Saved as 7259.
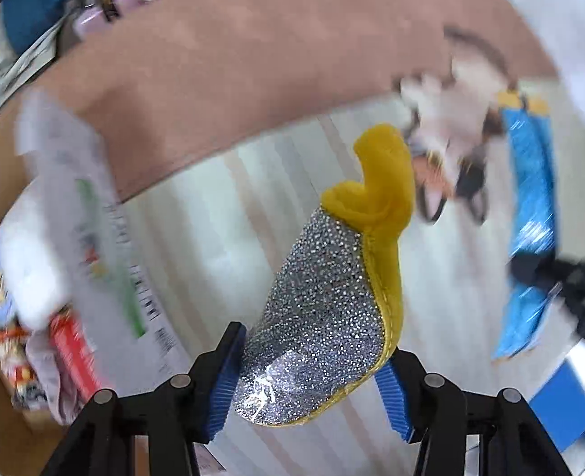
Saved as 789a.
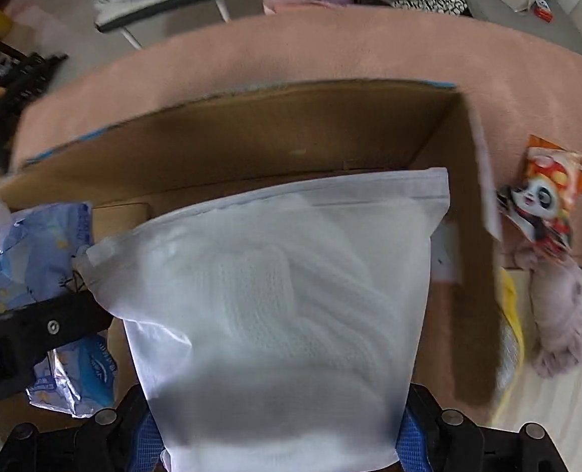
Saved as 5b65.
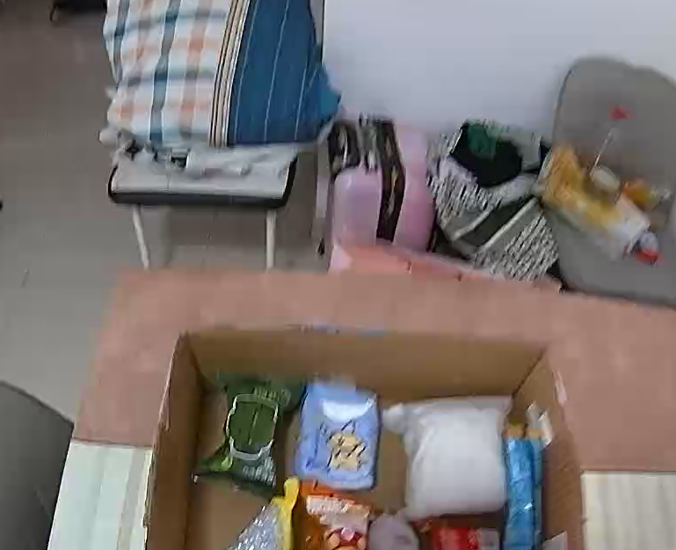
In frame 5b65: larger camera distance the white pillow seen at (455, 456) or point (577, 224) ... Point (577, 224)
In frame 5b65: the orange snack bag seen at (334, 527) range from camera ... 395 mm
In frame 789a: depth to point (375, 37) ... 224 mm
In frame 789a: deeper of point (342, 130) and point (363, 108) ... Point (342, 130)
